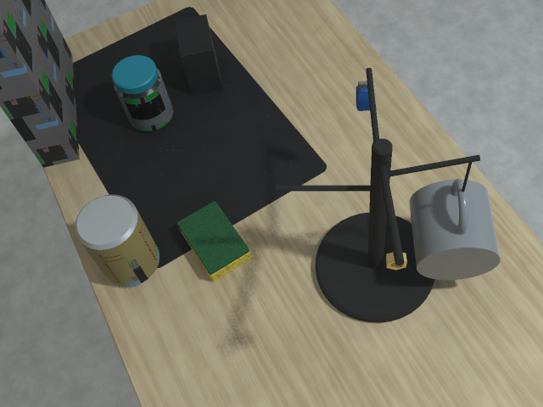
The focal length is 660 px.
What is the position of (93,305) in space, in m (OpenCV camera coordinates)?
(-0.491, 0.283, 1.849)

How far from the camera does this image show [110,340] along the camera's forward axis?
1.79 meters

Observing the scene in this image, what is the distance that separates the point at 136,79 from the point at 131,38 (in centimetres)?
21.4

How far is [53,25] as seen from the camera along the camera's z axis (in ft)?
3.27

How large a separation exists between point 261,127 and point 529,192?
120.1cm

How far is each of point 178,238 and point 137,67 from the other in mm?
243

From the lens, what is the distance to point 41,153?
936 millimetres

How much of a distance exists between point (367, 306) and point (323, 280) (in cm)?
6.3

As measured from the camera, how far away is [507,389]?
72.9 cm

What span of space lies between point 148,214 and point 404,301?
14.19 inches

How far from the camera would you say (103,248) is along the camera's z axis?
75.6cm

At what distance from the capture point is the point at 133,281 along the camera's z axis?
831 millimetres

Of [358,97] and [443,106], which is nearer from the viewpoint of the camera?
[358,97]

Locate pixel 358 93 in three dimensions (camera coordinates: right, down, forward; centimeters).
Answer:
(9.6, -12.1, 72.7)

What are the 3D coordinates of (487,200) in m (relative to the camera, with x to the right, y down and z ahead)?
(0.241, -0.003, 0.730)

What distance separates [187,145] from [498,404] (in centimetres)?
53.4

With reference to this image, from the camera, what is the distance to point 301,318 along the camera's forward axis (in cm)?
80.0

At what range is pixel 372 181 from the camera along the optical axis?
649mm

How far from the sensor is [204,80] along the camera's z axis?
3.220 ft
